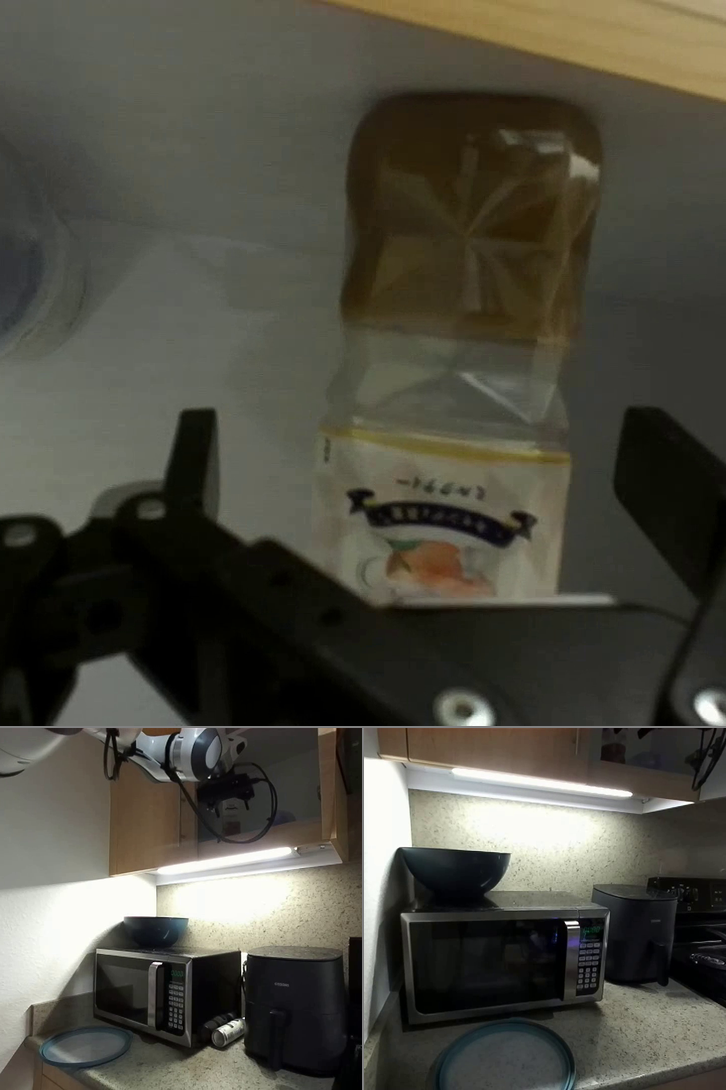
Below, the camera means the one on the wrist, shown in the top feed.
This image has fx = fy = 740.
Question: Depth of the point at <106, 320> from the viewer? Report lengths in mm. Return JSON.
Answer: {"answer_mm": 368}

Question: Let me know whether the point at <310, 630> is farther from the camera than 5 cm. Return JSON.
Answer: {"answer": true}

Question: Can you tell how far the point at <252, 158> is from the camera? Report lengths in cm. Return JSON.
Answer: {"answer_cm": 23.3}

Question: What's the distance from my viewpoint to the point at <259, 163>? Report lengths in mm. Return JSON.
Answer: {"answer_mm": 238}

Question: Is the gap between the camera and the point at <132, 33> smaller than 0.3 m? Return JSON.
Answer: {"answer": true}

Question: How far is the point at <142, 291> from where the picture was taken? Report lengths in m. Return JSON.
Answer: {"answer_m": 0.373}

